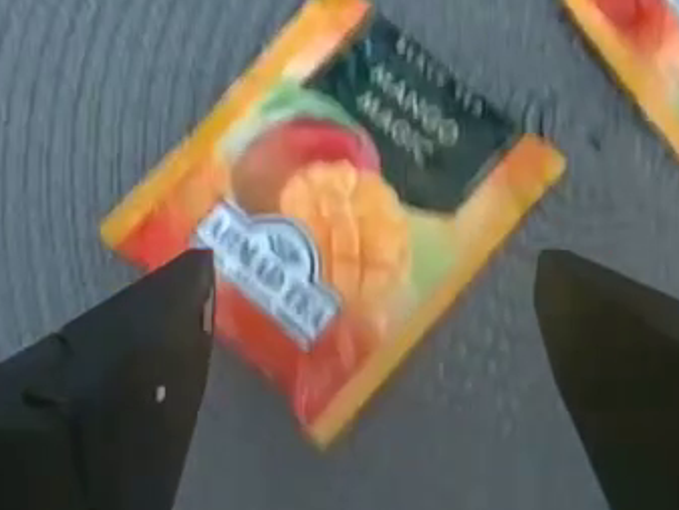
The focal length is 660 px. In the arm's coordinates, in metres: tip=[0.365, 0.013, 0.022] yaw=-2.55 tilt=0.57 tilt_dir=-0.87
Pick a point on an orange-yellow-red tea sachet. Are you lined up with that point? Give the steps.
Orange-yellow-red tea sachet: pixel (355, 178)
Spot straight below the gripper: (380, 281)
Gap right in the picture ≈ -0.005 m
Gap up in the picture ≈ 0.021 m
Picture right, in the arm's axes = (cos(yaw), sin(yaw)) = (cos(-2.55), sin(-2.55)) = (-0.830, -0.558)
Picture up, in the arm's axes = (-sin(yaw), cos(yaw)) = (0.558, -0.830)
Move = gap right * picture right + gap up * picture up = -0.005 * (-0.830, -0.558) + 0.021 * (0.558, -0.830) = (0.016, -0.015) m
New position = tip + move = (0.365, 0.013) + (0.016, -0.015) = (0.381, -0.002) m
Distance to move = sqrt(0.016^2 + (-0.015)^2) = 0.022 m
Lined up (within 0.02 m)? 0.022 >= 0.02, so no
